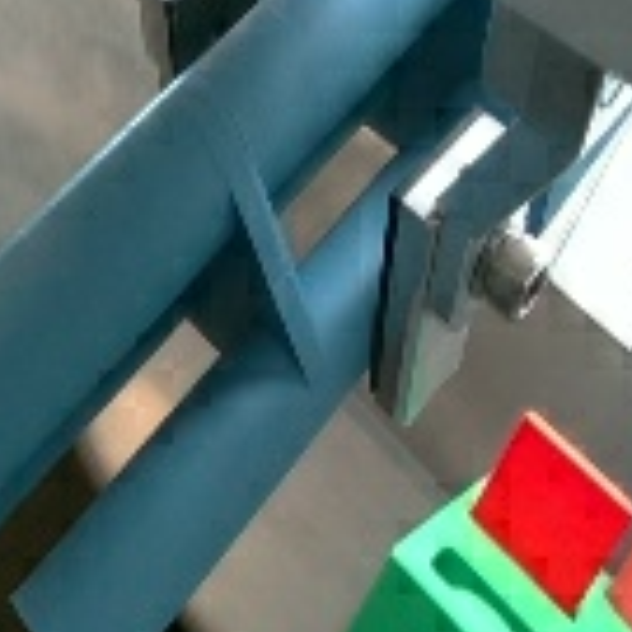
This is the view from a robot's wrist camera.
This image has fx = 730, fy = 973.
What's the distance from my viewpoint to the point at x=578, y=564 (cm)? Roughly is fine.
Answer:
37 cm.
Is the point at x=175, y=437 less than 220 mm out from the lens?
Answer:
yes
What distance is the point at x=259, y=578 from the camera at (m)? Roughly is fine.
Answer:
Around 0.32 m.
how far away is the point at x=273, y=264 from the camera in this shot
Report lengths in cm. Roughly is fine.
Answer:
It's 11 cm away.
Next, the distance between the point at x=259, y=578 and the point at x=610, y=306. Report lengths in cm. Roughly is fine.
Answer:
approx 93 cm
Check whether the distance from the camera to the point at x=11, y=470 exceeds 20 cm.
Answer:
no
